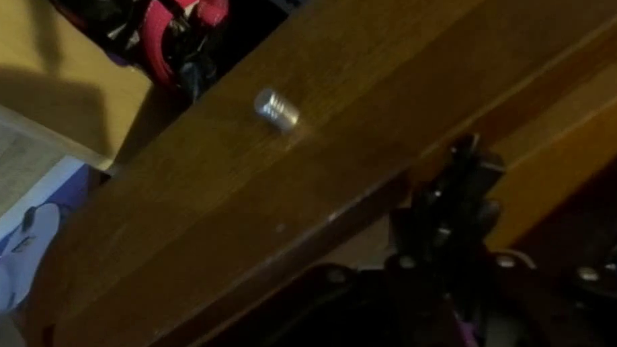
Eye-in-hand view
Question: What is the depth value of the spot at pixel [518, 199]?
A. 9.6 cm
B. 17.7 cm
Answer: B.

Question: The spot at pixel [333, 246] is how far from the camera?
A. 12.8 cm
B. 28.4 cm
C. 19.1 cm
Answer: C.

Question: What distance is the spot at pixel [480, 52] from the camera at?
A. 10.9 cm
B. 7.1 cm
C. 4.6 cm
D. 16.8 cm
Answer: D.

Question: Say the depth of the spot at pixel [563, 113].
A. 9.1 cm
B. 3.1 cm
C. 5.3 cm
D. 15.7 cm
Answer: D.

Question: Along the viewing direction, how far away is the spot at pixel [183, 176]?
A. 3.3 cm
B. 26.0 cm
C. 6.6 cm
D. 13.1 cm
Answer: B.

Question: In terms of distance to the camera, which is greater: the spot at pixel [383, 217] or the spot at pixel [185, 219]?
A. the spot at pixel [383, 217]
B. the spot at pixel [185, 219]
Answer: B.

